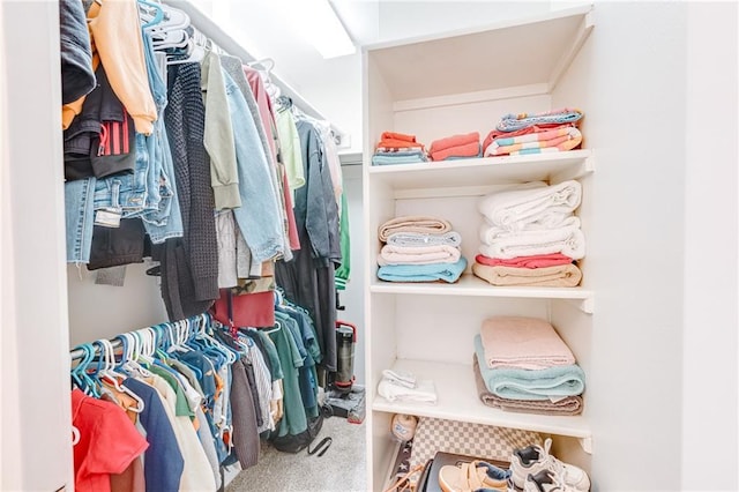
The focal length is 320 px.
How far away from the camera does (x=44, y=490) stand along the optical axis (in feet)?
1.37

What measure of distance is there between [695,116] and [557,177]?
0.68 m

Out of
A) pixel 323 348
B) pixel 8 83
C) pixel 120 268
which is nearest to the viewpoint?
pixel 8 83

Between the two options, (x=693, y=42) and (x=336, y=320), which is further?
(x=336, y=320)

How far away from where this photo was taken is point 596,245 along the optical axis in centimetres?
79

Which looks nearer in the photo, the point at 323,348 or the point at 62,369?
the point at 62,369

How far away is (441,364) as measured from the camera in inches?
48.7

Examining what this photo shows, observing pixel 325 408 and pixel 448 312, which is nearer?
pixel 448 312

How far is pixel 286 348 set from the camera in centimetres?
164

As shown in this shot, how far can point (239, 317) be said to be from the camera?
120 centimetres

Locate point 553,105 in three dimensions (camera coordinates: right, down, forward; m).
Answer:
(0.63, -0.48, 1.10)

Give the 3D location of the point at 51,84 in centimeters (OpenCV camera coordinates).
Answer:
(-43, -22, 44)

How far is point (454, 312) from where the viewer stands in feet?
4.06

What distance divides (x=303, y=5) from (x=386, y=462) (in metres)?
2.05

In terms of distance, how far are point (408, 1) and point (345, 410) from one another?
2326 millimetres

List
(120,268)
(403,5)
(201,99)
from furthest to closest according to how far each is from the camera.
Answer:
(403,5) → (120,268) → (201,99)

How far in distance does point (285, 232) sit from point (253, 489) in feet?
4.83

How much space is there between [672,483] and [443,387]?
2.11 ft

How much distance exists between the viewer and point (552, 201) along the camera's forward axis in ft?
3.02

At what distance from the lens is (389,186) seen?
1.16 m

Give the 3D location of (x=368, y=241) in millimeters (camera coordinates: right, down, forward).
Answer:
(-2, -12, 962)

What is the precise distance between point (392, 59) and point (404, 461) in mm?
1351

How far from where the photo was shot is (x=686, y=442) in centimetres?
44
